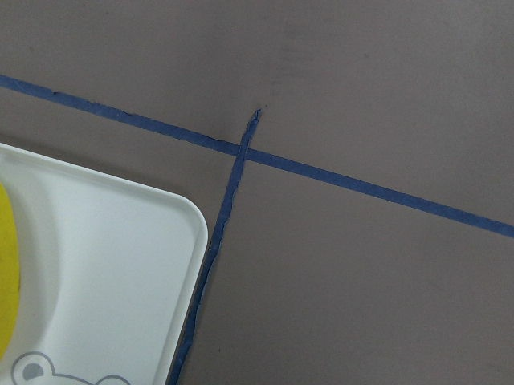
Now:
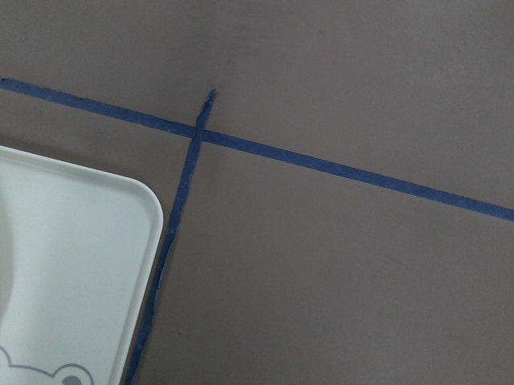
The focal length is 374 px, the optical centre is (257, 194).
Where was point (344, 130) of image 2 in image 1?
[388, 152]
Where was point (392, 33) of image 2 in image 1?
[438, 57]
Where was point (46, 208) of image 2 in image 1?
[93, 220]
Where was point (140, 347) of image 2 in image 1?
[180, 361]
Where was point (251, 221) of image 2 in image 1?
[293, 240]
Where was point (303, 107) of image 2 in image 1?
[347, 128]
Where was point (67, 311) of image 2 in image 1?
[110, 323]
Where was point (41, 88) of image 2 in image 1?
[91, 103]
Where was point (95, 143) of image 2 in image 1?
[142, 158]
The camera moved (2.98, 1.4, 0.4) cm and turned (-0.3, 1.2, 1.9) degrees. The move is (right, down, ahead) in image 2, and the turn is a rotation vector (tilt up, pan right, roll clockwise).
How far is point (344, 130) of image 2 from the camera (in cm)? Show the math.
Match in image 1: (388, 152)
Lens distortion: small
Corrected for the turn = (388, 152) rotated by (0.3, -1.2, -1.9) degrees = (378, 146)
Parallax in x = 378 - 344 = 34 px
Pixels from centre = 378 - 257 = 121 px
Depth = (focal length * move right - pixels from centre * move ahead) / parallax = (374 * 2.98 - 121 * 0.4) / 34 = (1114.52 - 48.4) / 34 = 1066.12 / 34 = 31.4 cm
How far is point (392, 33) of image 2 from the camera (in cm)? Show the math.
Match in image 1: (438, 57)
Lens distortion: small
Corrected for the turn = (438, 57) rotated by (0.3, -1.2, -1.9) degrees = (424, 50)
Parallax in x = 424 - 392 = 32 px
Pixels from centre = 424 - 257 = 167 px
Depth = (focal length * move right - pixels from centre * move ahead) / parallax = (374 * 2.98 - 167 * 0.4) / 32 = (1114.52 - 66.8) / 32 = 1047.72 / 32 = 32.7 cm
